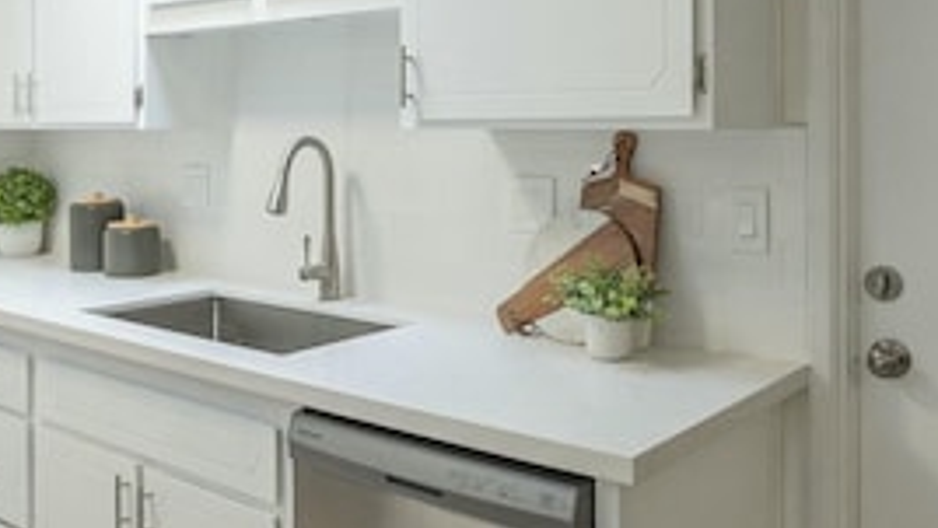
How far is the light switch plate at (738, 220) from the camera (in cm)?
192.2
